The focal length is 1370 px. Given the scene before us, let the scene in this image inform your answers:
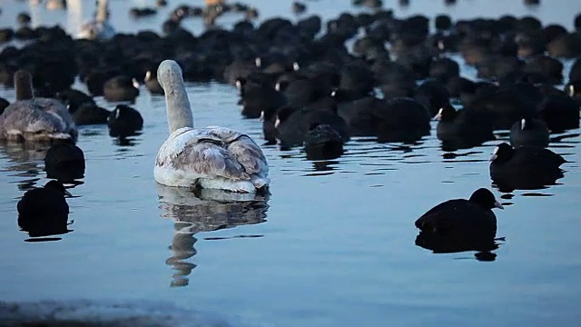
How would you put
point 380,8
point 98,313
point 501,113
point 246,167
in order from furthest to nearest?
point 380,8
point 501,113
point 246,167
point 98,313

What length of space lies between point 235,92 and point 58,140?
9.67m

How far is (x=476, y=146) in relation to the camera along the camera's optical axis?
1828 centimetres

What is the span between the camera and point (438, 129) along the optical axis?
65.0 feet

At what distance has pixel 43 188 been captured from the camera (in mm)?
13227

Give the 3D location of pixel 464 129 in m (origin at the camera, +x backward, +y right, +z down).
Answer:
(-19.30, 2.45, -0.48)

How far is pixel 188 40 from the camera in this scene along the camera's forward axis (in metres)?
44.2

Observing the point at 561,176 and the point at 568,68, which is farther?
the point at 568,68

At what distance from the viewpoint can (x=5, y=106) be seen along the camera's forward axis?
79.0 feet

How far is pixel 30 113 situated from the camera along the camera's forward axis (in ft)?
67.4

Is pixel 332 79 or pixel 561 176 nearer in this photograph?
pixel 561 176

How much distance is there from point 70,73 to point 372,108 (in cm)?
1485

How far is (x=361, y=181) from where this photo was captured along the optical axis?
1500 cm

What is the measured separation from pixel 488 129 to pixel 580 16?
25989mm

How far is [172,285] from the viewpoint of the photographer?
1008 centimetres

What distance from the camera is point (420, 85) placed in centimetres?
2486

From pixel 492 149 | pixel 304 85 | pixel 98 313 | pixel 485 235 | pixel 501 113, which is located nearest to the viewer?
pixel 98 313

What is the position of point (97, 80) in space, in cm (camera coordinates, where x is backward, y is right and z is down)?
(-3039, -429, -185)

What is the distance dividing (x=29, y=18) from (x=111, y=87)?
3633cm

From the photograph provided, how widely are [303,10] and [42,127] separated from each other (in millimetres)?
44769

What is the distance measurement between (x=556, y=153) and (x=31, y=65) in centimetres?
2060

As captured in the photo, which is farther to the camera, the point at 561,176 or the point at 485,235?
the point at 561,176

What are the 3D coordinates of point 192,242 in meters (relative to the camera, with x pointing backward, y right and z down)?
(-11.72, -0.84, 0.67)
